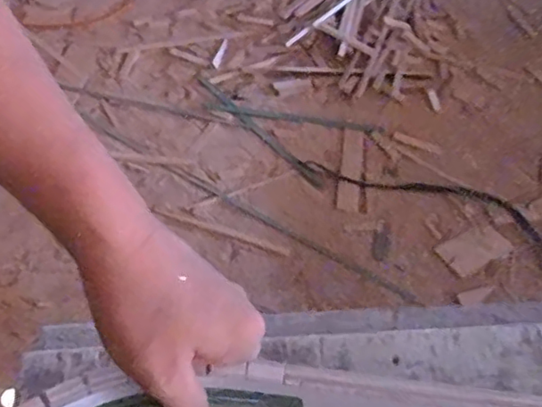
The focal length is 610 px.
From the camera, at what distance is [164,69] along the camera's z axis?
72.88 inches

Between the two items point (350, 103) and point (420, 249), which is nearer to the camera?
point (420, 249)

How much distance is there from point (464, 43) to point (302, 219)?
801 mm

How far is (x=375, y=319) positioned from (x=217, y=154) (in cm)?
125.8

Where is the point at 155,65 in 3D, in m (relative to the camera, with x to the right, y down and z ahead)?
(-0.352, -0.420, 1.859)

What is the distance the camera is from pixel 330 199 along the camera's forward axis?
1.639 metres

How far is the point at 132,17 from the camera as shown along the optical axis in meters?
1.959

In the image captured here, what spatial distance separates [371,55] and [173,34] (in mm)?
619

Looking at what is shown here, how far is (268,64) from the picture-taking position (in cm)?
181.7

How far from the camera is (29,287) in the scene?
0.486 meters

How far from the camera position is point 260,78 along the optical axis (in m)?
1.798

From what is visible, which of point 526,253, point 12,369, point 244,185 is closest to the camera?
point 12,369

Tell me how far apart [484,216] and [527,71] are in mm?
590

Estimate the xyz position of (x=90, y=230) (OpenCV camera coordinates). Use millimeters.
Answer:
(-88, 13, 294)

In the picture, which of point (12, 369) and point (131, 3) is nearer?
point (12, 369)

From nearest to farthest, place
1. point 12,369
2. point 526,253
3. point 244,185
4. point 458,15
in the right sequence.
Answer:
point 12,369 < point 526,253 < point 244,185 < point 458,15

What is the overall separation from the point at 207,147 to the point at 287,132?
23.1 centimetres

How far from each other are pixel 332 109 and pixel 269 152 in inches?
9.00

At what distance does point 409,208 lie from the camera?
5.264 feet

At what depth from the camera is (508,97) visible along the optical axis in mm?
1856

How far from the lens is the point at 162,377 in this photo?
0.301 m

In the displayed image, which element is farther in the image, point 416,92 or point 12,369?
point 416,92

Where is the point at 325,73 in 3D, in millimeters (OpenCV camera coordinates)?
(160, -379, 1802)
